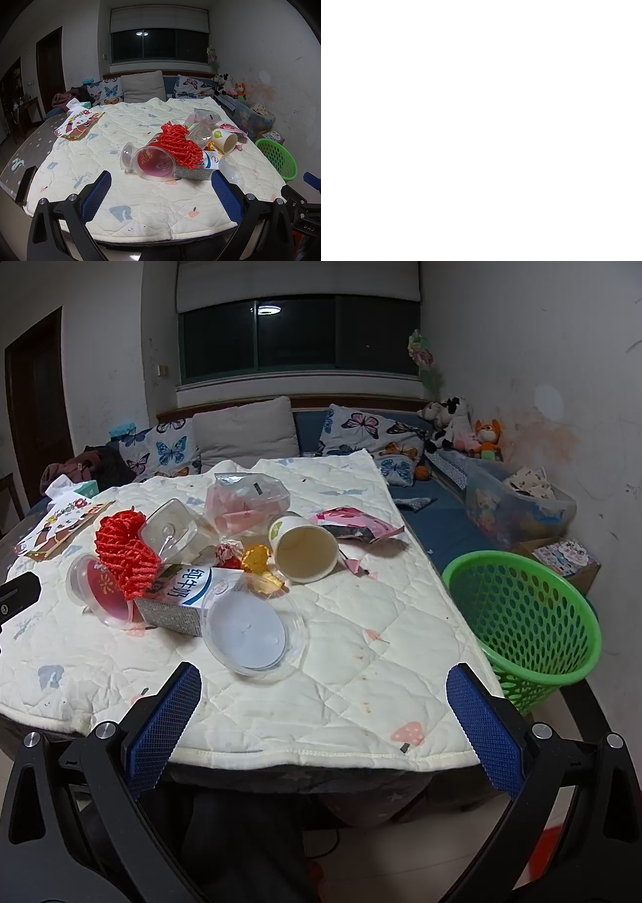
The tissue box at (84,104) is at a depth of 0.625 m.
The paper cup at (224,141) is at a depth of 0.305 m.
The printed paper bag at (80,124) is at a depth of 0.492 m.
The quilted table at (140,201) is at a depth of 0.225 m.
